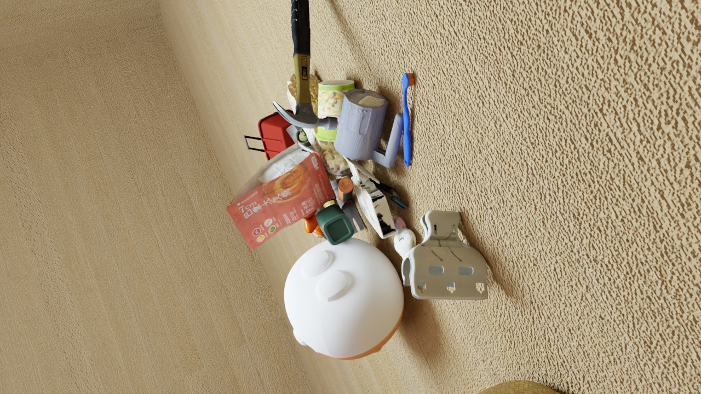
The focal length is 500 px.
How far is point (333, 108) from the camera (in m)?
0.952
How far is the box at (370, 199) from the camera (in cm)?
99.1
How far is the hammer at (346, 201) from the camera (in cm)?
108.0
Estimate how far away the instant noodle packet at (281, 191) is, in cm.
108.5
